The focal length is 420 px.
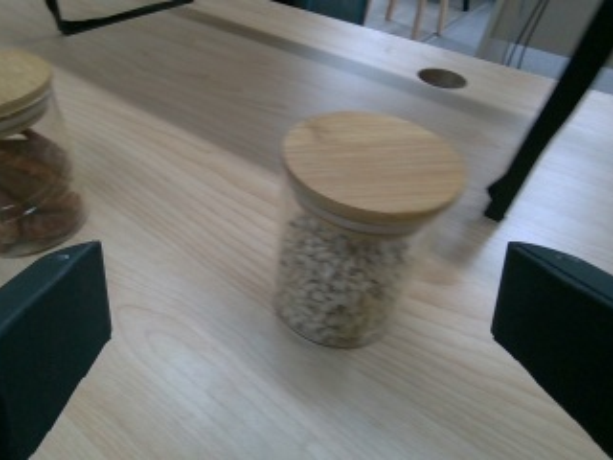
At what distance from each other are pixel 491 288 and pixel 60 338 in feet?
0.76

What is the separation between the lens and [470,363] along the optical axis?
0.677ft

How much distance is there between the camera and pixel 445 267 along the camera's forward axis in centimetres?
25.5

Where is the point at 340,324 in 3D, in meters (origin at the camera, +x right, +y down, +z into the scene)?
(0.015, 0.044, 0.194)

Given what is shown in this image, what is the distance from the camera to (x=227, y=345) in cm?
19.6

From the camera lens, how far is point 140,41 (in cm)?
44.5

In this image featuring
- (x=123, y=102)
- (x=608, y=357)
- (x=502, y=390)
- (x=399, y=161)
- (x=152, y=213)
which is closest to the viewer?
(x=608, y=357)

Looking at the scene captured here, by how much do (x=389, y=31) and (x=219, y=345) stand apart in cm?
266.4

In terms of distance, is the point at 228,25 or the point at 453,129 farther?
the point at 228,25

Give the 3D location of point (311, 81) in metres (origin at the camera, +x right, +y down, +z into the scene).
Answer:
(0.004, -0.145, 0.409)

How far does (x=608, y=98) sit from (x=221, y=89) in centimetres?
39.9

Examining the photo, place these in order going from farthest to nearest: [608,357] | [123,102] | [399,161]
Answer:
1. [123,102]
2. [399,161]
3. [608,357]

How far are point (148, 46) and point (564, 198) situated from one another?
41.5cm

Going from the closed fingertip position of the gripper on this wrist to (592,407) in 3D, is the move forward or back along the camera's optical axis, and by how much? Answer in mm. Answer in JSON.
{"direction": "back", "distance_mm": 36}

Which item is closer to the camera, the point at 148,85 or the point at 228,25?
the point at 148,85

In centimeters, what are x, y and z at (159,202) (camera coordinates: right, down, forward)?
(-9.7, -1.8, 26.7)

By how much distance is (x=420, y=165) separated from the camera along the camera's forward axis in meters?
0.16

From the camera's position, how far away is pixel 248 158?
0.31 metres

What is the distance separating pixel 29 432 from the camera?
0.195ft

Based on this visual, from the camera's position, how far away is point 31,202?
201 mm

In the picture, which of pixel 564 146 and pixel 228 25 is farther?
pixel 228 25

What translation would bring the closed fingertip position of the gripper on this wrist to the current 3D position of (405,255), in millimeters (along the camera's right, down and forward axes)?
(41, 4, 56)

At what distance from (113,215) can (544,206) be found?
0.962 feet

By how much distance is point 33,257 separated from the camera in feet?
0.72

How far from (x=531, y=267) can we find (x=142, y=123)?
1.046 feet

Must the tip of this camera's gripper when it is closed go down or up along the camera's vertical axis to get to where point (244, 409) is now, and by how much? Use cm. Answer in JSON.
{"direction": "down", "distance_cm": 7.0}

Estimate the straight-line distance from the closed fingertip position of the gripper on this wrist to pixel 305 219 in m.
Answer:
0.05
